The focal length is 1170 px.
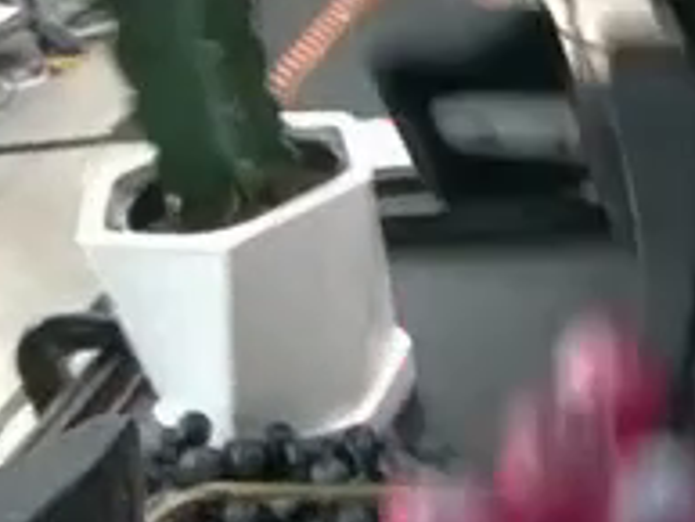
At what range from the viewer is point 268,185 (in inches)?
21.31

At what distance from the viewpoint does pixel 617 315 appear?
612 mm

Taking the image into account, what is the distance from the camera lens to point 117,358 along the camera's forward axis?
68.0 centimetres

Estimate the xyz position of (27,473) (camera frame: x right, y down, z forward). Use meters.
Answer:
(-0.025, 0.017, 0.093)

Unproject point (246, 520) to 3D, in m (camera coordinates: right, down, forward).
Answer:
(-0.042, 0.111, 0.503)

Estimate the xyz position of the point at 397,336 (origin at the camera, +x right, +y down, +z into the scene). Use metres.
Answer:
(0.027, 0.039, 0.604)

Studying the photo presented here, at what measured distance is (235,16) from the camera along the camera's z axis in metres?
0.504

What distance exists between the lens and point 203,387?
0.541 metres

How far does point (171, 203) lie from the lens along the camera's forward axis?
1.776 ft

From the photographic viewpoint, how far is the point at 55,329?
0.699 meters

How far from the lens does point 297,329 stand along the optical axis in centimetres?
52.9

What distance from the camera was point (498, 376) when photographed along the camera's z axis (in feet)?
1.954
